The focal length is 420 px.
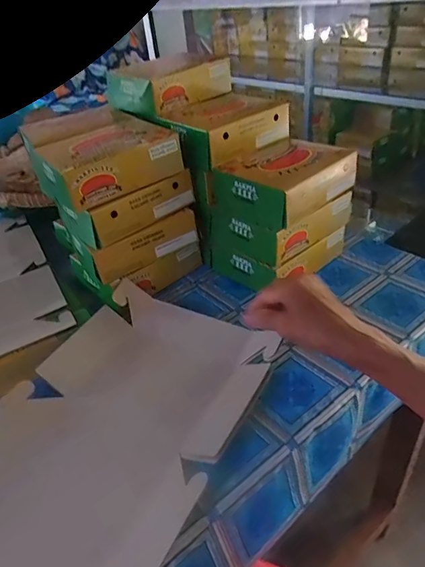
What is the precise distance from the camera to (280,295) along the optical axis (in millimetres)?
433

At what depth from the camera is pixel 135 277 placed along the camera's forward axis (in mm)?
574

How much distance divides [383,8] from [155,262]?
1.032 m

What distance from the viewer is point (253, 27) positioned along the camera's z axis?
1492 mm

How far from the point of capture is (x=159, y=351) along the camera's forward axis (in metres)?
0.549

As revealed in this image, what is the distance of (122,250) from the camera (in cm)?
55.0

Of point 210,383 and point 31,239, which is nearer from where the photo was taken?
point 210,383

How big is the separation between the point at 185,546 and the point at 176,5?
4.620 ft

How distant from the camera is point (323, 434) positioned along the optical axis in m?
0.424

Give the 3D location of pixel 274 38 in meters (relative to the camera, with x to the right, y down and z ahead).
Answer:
(0.215, -0.858, 1.458)

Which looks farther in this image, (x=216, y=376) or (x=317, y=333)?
(x=216, y=376)

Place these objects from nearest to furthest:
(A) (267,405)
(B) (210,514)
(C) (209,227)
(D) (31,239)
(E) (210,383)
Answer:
(B) (210,514)
(A) (267,405)
(E) (210,383)
(C) (209,227)
(D) (31,239)

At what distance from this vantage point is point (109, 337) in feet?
1.766

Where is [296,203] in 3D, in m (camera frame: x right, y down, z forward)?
(0.106, -0.101, 0.522)

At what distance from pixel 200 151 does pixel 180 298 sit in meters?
0.204

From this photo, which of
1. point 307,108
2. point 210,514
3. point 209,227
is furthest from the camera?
point 307,108

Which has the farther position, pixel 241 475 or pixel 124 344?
pixel 124 344

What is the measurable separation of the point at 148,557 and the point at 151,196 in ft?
1.305

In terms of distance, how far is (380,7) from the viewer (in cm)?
111.9

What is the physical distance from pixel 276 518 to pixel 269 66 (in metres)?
1.550

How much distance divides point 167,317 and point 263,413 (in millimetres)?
192

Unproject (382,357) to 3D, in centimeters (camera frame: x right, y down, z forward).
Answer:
(15.2, 6.6, 37.1)

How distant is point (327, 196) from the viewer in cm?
55.5
